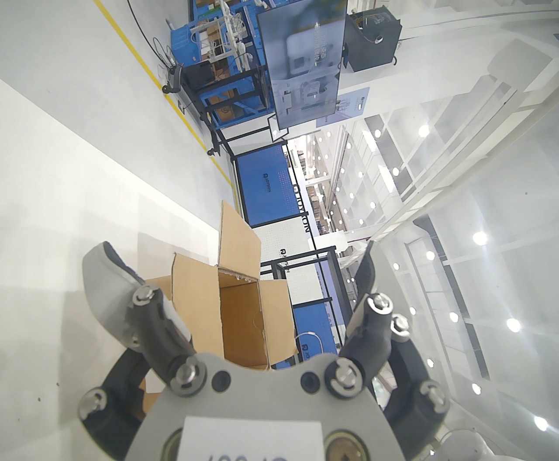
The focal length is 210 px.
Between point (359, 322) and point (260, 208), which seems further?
point (260, 208)

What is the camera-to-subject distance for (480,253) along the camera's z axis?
12.756 ft

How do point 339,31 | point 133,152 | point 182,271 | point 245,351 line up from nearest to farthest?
point 182,271
point 245,351
point 133,152
point 339,31

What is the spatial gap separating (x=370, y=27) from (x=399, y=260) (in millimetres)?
5096

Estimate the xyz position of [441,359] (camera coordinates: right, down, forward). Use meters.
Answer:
(4.082, 2.937, 4.603)

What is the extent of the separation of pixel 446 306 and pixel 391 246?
1891mm

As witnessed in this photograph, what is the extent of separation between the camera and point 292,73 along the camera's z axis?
7.297ft

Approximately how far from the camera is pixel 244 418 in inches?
1.97

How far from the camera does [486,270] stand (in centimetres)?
380.8

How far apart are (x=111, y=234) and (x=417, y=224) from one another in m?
6.281

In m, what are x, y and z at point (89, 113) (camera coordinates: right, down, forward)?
(-0.976, -0.663, 1.076)

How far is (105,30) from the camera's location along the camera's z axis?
1277mm

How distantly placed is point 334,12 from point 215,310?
267.9 centimetres

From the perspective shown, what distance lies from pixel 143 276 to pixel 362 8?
162.78 inches

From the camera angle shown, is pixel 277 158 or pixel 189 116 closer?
pixel 189 116

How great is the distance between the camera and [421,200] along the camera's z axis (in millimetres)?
4411

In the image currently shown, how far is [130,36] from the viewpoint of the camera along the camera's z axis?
156.2 cm

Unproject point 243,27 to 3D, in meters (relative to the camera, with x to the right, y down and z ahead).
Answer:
(-0.315, -2.746, 2.620)

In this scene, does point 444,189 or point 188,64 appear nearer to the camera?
point 188,64

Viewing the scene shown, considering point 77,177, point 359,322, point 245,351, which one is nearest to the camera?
point 359,322

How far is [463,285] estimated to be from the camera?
4.242 m

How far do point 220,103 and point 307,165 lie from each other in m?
3.468

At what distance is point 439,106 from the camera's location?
388.5cm
